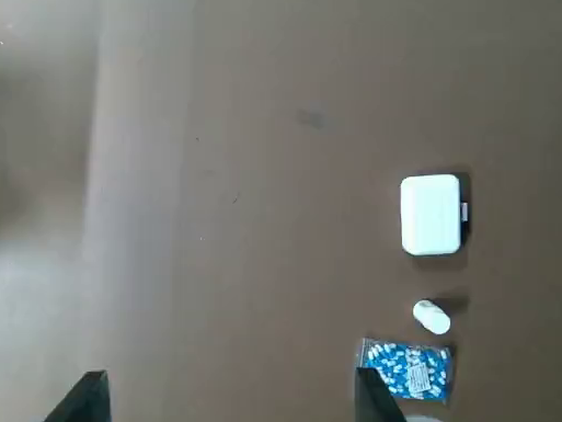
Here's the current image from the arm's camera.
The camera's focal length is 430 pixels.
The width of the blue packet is 7.9 cm.
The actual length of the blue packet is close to 13.8 cm.
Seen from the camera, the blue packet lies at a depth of 62.3 cm.
